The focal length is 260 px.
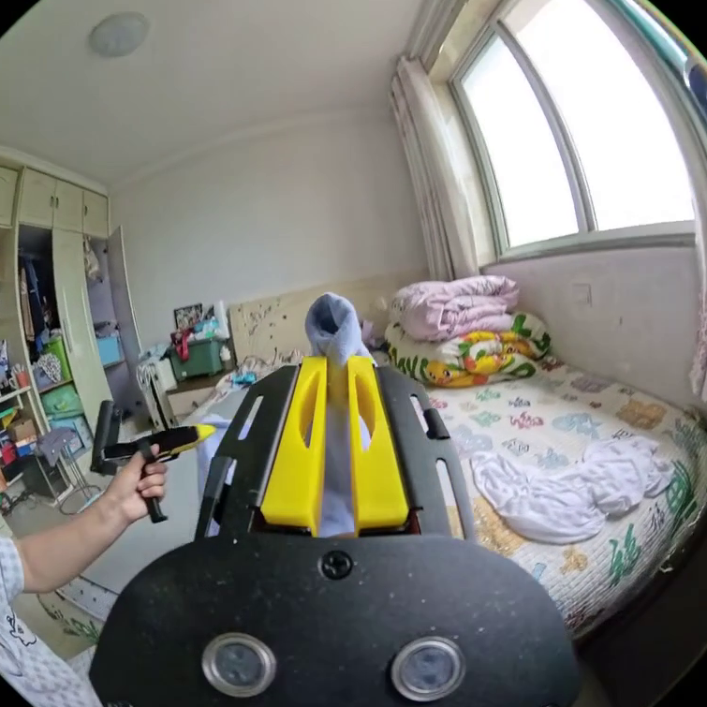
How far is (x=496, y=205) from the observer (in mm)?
1555

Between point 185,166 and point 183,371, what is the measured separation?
80.21 inches

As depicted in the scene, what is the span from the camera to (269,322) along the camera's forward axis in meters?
2.249

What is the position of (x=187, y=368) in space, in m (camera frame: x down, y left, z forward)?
(0.117, 1.384, 1.958)

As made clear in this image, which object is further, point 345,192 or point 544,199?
point 345,192

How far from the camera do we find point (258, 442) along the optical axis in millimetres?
75

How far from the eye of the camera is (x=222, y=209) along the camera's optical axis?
6.818 ft

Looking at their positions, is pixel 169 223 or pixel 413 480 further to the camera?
pixel 169 223

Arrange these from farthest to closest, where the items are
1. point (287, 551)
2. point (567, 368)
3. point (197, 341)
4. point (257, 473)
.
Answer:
point (197, 341) → point (567, 368) → point (257, 473) → point (287, 551)

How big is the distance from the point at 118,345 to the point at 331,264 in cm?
229.9

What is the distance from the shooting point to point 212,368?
1991mm

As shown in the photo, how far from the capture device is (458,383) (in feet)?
3.563

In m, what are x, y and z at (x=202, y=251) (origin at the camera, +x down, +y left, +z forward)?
(-0.954, 1.381, 2.117)

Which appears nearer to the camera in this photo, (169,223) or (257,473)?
(257,473)

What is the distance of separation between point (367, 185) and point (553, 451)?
2442 millimetres

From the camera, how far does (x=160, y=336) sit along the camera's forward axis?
2.151 metres

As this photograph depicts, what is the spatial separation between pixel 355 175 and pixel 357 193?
0.183m

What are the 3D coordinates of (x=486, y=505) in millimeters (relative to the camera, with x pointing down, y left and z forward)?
(309, -279, 458)

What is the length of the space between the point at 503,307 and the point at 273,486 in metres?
1.301

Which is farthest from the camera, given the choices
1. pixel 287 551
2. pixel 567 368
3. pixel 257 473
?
pixel 567 368

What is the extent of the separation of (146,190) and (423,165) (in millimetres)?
2663

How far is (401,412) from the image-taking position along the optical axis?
0.088 m

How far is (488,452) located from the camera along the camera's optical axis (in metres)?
0.619
